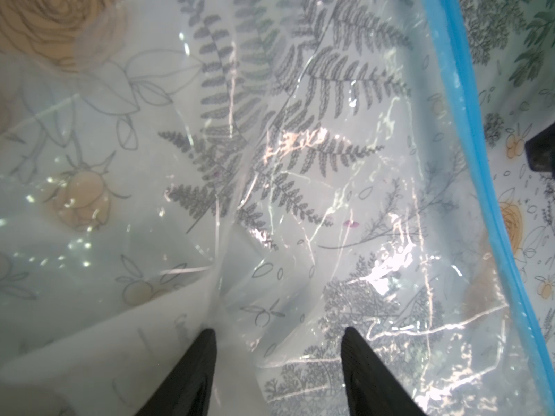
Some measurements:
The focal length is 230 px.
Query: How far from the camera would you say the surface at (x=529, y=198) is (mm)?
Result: around 153 mm
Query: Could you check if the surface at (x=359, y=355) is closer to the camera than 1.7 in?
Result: no
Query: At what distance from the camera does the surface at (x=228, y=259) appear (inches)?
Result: around 3.7 in
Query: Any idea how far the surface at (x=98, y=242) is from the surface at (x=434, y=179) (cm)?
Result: around 15.4 cm
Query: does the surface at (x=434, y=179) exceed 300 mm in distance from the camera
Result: no
